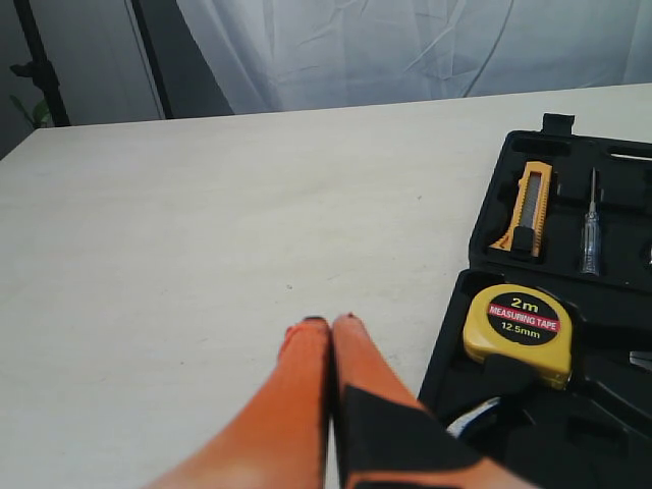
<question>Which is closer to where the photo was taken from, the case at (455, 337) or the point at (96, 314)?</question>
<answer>The case at (455, 337)</answer>
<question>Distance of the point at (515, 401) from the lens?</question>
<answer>11.1 inches</answer>
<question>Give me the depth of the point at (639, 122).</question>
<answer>23.8 inches</answer>
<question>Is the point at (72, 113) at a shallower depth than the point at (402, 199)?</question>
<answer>No</answer>
